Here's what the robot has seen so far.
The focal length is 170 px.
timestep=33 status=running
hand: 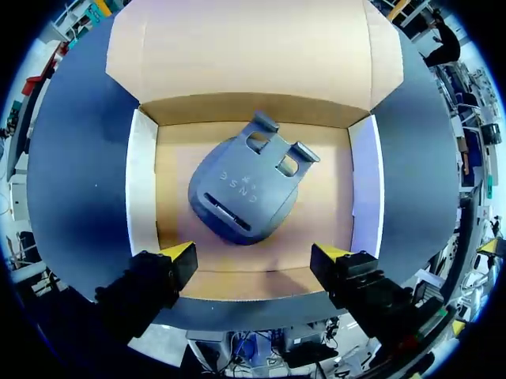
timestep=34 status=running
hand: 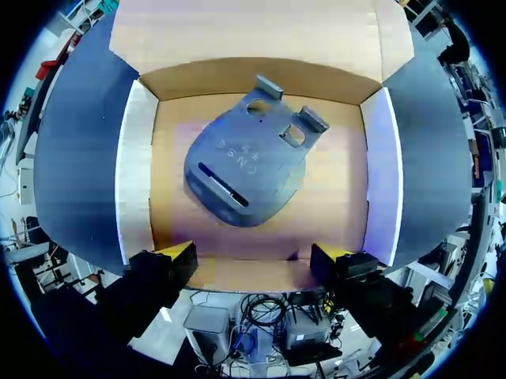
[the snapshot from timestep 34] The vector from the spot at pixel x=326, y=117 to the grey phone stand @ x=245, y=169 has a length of 82 millimetres.
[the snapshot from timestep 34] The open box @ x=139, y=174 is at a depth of 110 millimetres.
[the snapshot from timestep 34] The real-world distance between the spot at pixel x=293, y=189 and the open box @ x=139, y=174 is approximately 116 millimetres.
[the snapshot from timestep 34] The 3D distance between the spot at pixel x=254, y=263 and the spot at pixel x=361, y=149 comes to 126 millimetres.
